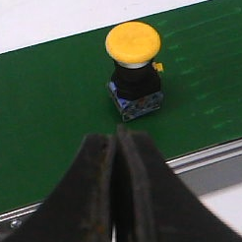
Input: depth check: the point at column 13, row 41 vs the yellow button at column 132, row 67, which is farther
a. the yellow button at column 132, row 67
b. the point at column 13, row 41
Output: b
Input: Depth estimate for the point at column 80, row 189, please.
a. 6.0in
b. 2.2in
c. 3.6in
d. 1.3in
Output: c
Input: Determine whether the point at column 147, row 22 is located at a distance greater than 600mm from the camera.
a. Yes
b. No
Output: b
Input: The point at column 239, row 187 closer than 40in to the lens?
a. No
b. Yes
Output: b
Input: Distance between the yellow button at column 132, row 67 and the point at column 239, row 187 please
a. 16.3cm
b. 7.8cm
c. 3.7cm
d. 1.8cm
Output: a
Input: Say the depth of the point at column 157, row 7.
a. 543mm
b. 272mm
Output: a
